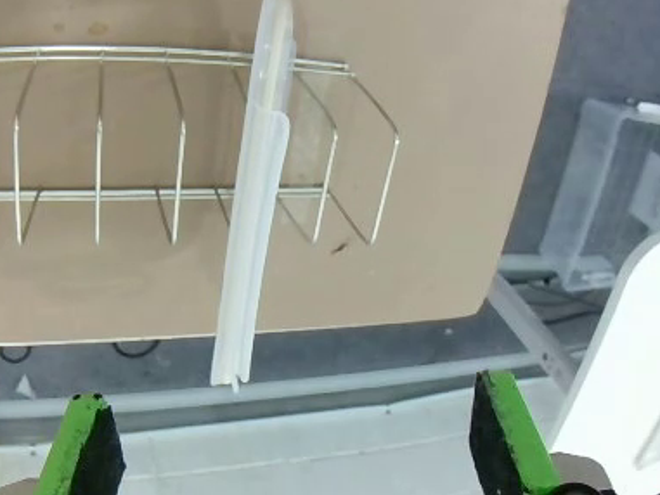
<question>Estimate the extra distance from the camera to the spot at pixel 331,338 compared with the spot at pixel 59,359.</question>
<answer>0.24 meters</answer>
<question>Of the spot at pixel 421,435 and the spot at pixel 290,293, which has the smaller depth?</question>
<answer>The spot at pixel 290,293</answer>
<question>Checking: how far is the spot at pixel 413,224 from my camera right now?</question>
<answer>0.46 meters</answer>
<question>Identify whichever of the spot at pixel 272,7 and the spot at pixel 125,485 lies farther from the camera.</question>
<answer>The spot at pixel 125,485</answer>
